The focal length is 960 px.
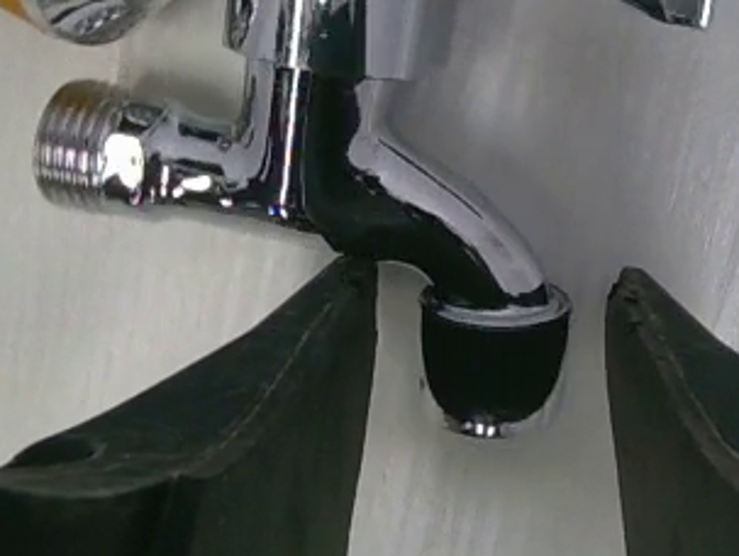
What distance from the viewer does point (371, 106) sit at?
5.26 inches

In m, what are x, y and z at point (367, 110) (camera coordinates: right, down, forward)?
(0.000, -0.023, 0.133)

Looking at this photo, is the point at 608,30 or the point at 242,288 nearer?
the point at 608,30

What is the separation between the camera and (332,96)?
0.131 metres

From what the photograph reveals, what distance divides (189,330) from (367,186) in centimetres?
4.9

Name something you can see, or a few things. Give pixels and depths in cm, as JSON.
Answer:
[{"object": "chrome faucet", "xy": [318, 140], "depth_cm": 13.3}]

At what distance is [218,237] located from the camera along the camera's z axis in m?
0.163

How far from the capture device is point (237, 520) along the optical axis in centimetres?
8.1

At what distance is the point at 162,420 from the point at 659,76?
9.2cm

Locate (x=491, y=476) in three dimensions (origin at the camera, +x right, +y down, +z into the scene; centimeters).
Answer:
(2.1, 3.3, 16.2)

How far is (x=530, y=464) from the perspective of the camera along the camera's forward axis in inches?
6.30

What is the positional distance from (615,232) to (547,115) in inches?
0.85

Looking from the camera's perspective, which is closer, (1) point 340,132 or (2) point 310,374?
(2) point 310,374

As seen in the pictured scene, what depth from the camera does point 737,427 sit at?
0.083 metres

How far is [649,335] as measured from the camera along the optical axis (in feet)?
0.364

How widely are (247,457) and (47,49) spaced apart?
0.103m

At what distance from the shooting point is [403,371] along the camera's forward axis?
161 millimetres

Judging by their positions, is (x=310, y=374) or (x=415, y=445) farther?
(x=415, y=445)
